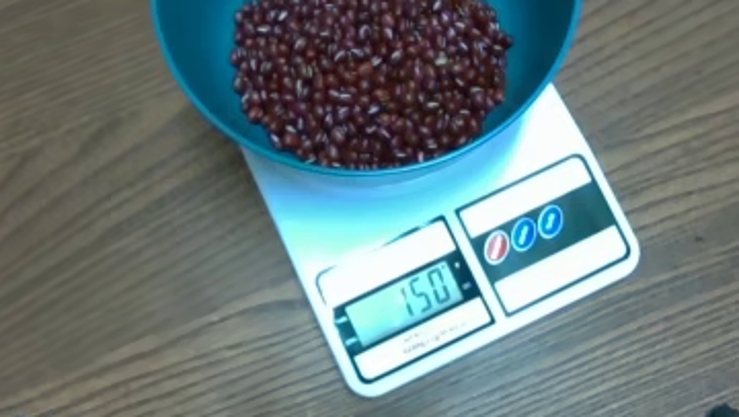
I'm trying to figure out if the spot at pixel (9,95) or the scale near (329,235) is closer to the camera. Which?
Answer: the scale near (329,235)
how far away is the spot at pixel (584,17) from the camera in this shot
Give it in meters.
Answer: 0.364 meters
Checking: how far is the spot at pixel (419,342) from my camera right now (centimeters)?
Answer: 30.7 centimeters
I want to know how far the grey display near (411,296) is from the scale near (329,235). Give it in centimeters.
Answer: 4.8 centimeters
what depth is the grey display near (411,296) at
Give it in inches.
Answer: 12.2 inches
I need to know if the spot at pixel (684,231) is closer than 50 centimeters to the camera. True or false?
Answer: true
